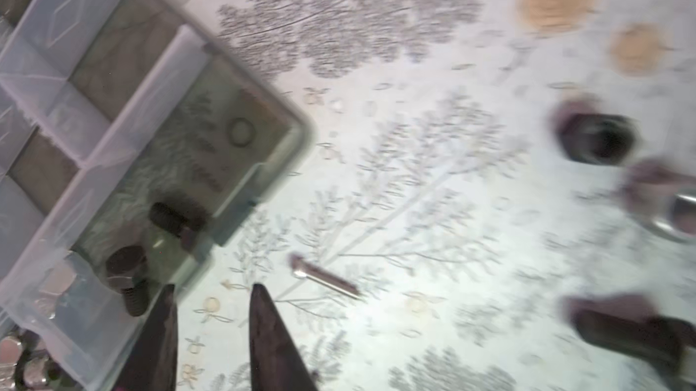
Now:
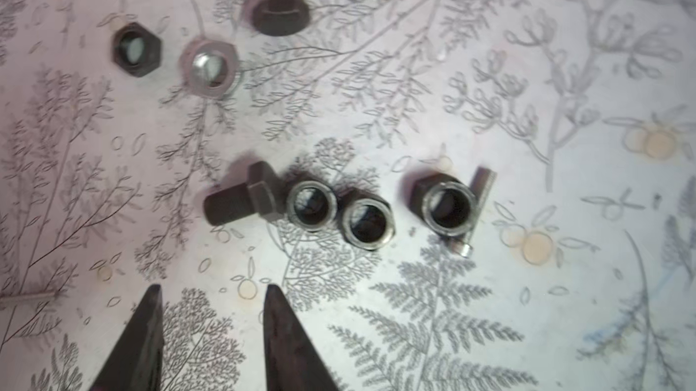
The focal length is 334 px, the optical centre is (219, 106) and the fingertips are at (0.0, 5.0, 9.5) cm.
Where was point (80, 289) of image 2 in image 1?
[382, 304]
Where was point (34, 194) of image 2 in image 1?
[382, 198]
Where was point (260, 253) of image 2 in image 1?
[598, 383]
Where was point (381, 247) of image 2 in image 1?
out of view
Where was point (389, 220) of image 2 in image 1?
out of view
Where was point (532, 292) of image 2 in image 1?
out of view
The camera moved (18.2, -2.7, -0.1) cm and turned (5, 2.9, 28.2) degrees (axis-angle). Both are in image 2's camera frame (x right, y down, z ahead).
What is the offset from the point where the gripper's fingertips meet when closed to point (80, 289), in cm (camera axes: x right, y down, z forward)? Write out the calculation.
In image 1: (382, 304)
Lens distortion: small
With the camera's turn undone = (382, 304) rotated by (-5, -2.9, -28.2) degrees = (450, 237)
Parallax in x = 450 - 80 = 370 px
Pixels from centre = 450 - 219 = 231 px
Depth = (focal length × move right - pixels from centre × move ahead) / parallax = (334 × 18.2 - 231 × (-0.1)) / 370 = (6078.8 - (-23.1)) / 370 = 6101.9 / 370 = 16.5 cm
Right of the camera ≈ -6.8 cm
Down from the camera ≈ 8.5 cm
Offset = (right, down, depth) - fingertips = (-6.8, 8.5, 16.5) - (0.0, 5.0, 9.5) = (-6.8, 3.5, 7.0) cm
Would the fingertips close on that exact spot? no
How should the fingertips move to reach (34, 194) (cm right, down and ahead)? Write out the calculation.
In image 1: (382, 198)
Lens distortion: small
With the camera's turn undone = (382, 198) rotated by (-5, -2.9, -28.2) degrees = (395, 142)
Parallax in x = 395 - 34 = 361 px
Pixels from centre = 395 - 219 = 176 px
Depth = (focal length × move right - pixels from centre × move ahead) / parallax = (334 × 18.2 - 176 × (-0.1)) / 361 = (6078.8 - (-17.6)) / 361 = 6096.4 / 361 = 16.9 cm
Right of the camera ≈ -9.3 cm
Down from the camera ≈ 4.2 cm
Offset = (right, down, depth) - fingertips = (-9.3, 4.2, 16.9) - (0.0, 5.0, 9.5) = (-9.3, -0.8, 7.4) cm
Would the fingertips close on that exact spot? no
